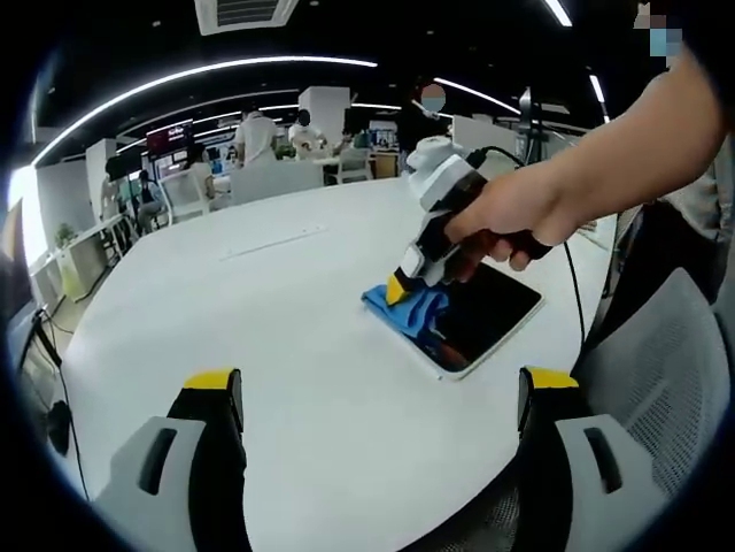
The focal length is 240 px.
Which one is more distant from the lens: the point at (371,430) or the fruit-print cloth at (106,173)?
fruit-print cloth not found
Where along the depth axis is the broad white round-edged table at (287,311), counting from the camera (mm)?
352 mm
